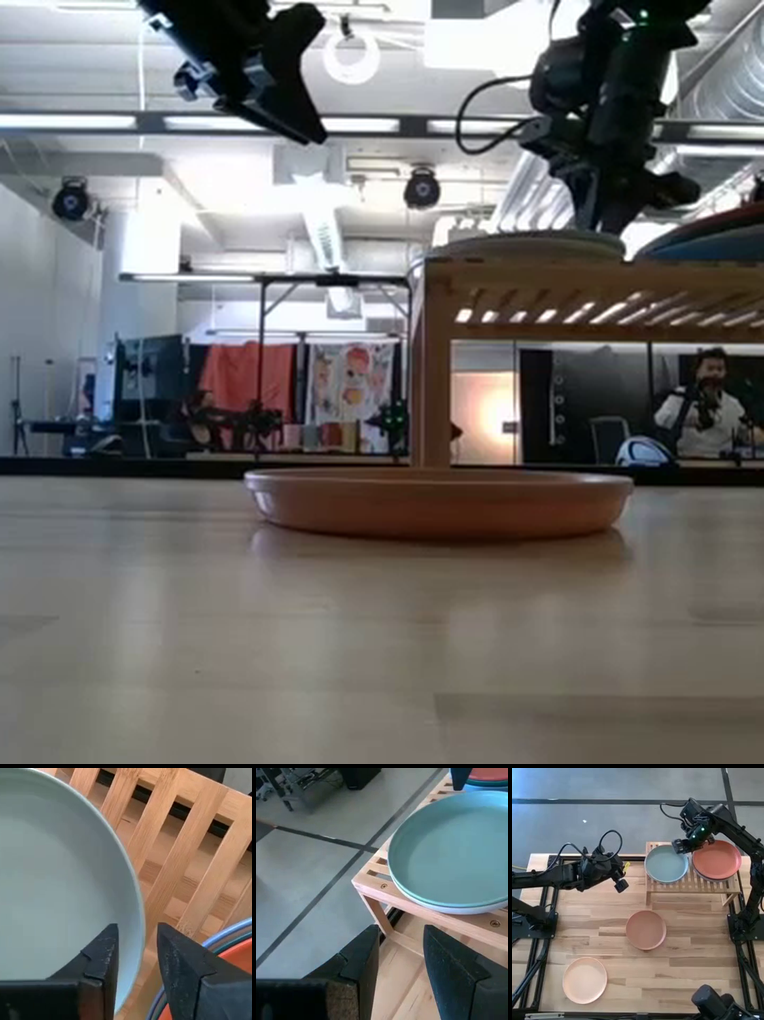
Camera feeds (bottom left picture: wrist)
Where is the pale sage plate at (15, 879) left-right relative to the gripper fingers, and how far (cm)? Left: 8.4cm
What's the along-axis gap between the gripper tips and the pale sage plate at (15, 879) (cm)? 6.1cm
